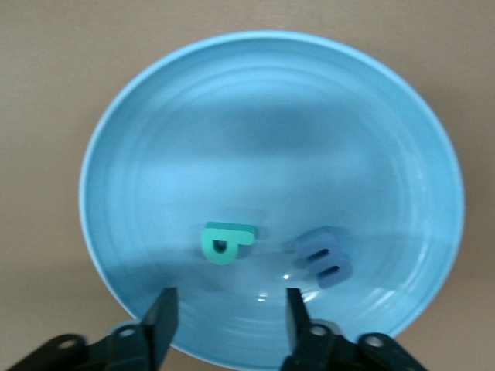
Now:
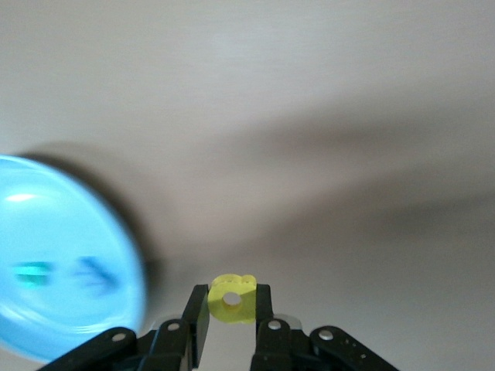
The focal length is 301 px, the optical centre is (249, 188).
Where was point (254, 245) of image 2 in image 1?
out of view
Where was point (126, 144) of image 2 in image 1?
[484, 68]
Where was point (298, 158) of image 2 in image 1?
out of view
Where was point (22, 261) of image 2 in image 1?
[217, 220]
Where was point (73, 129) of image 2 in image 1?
[404, 25]
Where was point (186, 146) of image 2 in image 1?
out of view
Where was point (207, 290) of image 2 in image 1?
on the gripper
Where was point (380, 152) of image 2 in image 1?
out of view
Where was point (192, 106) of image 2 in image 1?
out of view
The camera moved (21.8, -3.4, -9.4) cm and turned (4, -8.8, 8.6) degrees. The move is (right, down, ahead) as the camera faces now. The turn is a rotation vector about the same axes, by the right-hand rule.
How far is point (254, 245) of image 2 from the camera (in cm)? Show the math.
Match in image 1: out of view, so can't triangulate
Depth ≈ 23.2 cm
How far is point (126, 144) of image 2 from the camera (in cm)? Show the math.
Match in image 1: (484, 68)
Lens distortion: small
Without the rotation = (484, 68) rotated by (-4, 8.8, -8.6) degrees = (537, 36)
Disparity in x = 537 − 126 = 411 px
Pixels from centre = 537 − 249 = 288 px
Depth = (focal length × move right − pixels from centre × move ahead) / disparity = (301 × 21.8 − 288 × (-9.4)) / 411 = (6561.8 − (-2707.2)) / 411 = 9269 / 411 = 22.6 cm
